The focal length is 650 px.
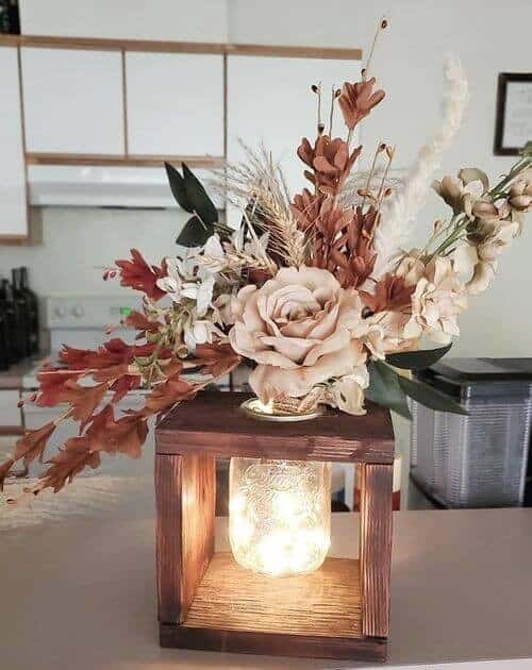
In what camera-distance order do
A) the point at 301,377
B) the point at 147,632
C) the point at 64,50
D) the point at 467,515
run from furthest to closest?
the point at 64,50 > the point at 467,515 > the point at 147,632 > the point at 301,377

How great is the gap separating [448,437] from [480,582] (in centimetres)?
27

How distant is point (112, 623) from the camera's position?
2.28 feet

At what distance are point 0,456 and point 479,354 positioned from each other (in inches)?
97.9

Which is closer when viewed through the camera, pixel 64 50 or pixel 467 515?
pixel 467 515

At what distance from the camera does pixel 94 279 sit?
3059 mm

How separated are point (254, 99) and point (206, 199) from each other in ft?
6.95

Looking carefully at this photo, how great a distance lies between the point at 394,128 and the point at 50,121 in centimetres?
152

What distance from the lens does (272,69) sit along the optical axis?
8.69 ft

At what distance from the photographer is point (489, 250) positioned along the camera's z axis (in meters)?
0.62

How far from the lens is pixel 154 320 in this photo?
667mm

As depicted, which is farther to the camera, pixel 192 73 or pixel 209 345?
pixel 192 73

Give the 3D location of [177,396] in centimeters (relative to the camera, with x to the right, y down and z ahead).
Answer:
(-9, 6, 63)

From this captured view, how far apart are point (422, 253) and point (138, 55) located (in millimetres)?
2298

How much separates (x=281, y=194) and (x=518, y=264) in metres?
2.81

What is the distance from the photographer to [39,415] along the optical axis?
256 cm

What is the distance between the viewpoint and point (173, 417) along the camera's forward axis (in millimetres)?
652

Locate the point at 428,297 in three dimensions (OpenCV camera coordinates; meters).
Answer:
(0.15, -0.03, 0.59)

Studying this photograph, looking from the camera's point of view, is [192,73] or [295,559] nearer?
[295,559]

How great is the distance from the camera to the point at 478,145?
3064 mm

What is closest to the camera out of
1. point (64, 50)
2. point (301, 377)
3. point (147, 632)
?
point (301, 377)

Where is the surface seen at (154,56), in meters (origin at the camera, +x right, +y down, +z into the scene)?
(-0.44, -1.11, 2.58)

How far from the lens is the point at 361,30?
2.95 metres
